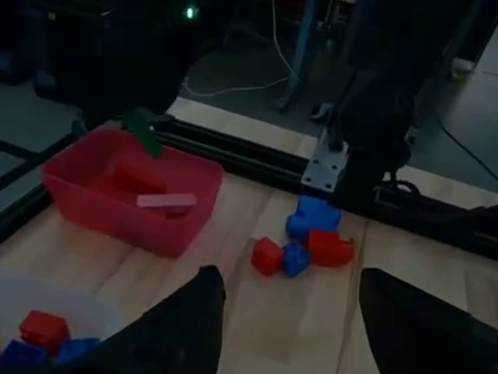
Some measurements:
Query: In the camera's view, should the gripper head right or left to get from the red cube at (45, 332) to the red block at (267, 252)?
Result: right
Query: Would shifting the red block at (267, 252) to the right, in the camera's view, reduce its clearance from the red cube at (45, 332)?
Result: no
